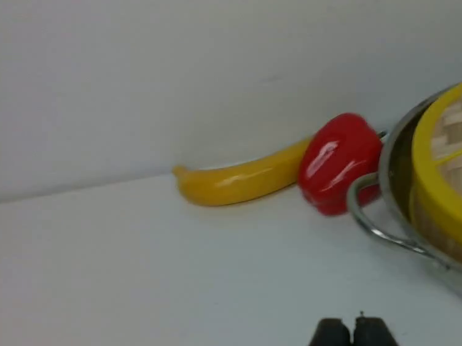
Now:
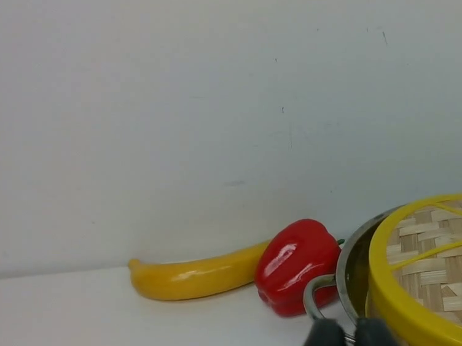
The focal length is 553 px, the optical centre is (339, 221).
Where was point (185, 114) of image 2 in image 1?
[208, 11]
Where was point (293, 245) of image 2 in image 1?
[334, 143]
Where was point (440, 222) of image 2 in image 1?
out of view
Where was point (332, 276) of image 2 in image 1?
[374, 174]
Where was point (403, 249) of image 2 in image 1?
[448, 141]
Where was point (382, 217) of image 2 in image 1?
[426, 104]
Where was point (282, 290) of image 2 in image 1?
[325, 190]
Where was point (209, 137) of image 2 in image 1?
[235, 34]
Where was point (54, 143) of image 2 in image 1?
[82, 55]
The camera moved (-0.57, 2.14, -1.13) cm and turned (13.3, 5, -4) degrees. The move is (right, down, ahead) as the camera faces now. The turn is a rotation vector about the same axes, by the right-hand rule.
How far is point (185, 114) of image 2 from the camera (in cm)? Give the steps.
Same point in image 1: (208, 11)
Lens distortion: small
Corrected for the turn = (208, 11) rotated by (-13.3, -5, 4) degrees = (175, 135)
Shift in y = 135 - 114 = 21 px
Pixels from centre = 135 - 221 = -86 px
Depth = (focal length * move down - pixels from centre * move ahead) / shift = (553 * 2.14 - (-86) * (-1.13)) / 21 = (1183.42 - 97.18) / 21 = 1086.24 / 21 = 51.7 cm
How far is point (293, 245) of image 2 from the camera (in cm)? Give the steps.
Same point in image 1: (334, 143)
Lens distortion: small
Corrected for the turn = (334, 143) rotated by (-13.3, -5, 4) degrees = (287, 270)
Shift in y = 270 - 245 = 25 px
Pixels from centre = 270 - 221 = 49 px
Depth = (focal length * move down - pixels from centre * move ahead) / shift = (553 * 2.14 - 49 * (-1.13)) / 25 = (1183.42 - (-55.37)) / 25 = 1238.79 / 25 = 49.6 cm
